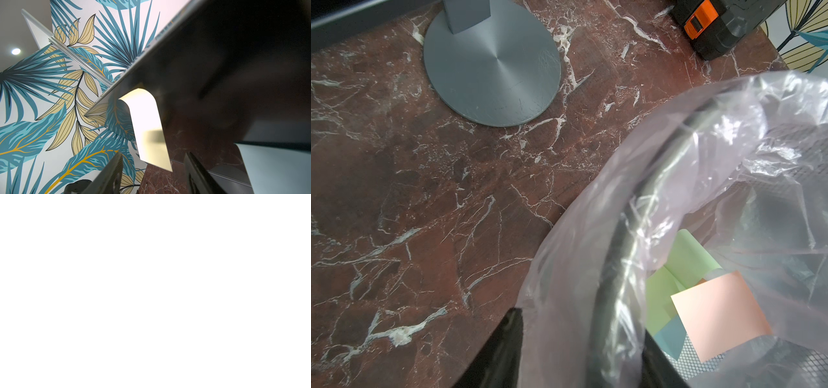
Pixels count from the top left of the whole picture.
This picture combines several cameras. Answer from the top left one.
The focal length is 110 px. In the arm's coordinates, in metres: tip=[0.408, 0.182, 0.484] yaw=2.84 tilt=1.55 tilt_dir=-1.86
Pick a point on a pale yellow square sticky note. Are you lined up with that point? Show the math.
Pale yellow square sticky note: at (146, 117)
Spot straight below the gripper: (160, 161)
Gap right in the image ~ 0.009 m (as if seen from straight overhead; perspective puts the point's pixel left of the landing spot)
Gap up in the image ~ 0.026 m
Image right, in the arm's axes = (cos(yaw), sin(yaw)) = (cos(2.84), sin(2.84)) = (-0.955, 0.297)
Image up, in the arm's axes = (-sin(yaw), cos(yaw)) = (-0.297, -0.955)
Move = gap right * image right + gap up * image up = 0.009 * (-0.955, 0.297) + 0.026 * (-0.297, -0.955) = (-0.016, -0.022) m
New position = tip + move = (0.408, 0.182) + (-0.016, -0.022) = (0.392, 0.160) m
Distance to move = sqrt((-0.016)**2 + (-0.022)**2) = 0.027 m
Lined up (within 0.02 m)? 0.027 >= 0.02, so no
